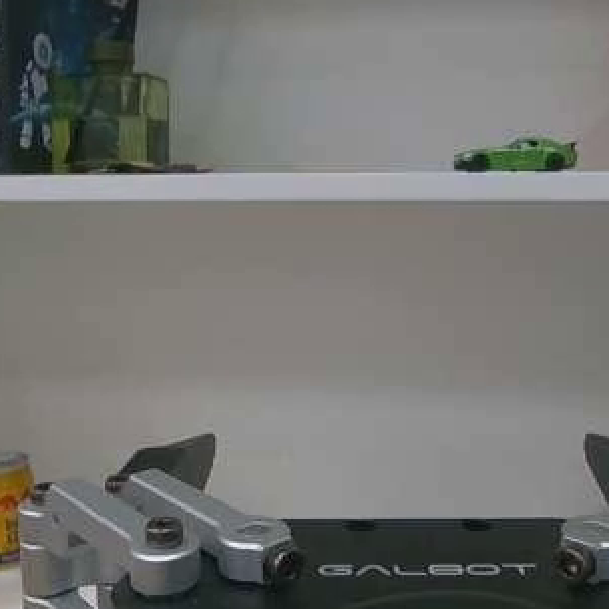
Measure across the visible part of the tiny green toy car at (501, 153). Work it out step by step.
Actual size ≈ 7.9 cm
Edge pixels: (456, 155), (575, 152)
Size in the image = √((575 - 456)² + (155 - 152)²) = 119 px
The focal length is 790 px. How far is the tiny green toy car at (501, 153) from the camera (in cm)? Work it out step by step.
Distance = focal length · actual size / size in the image = 790 · 7.9 / 119 = 52.4 cm
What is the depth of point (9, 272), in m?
0.830
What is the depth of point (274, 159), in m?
0.775
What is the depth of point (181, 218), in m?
0.795
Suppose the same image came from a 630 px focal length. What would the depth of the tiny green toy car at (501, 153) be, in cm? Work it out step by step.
Distance = focal length · actual size / size in the image = 630 · 7.9 / 119 = 41.8 cm
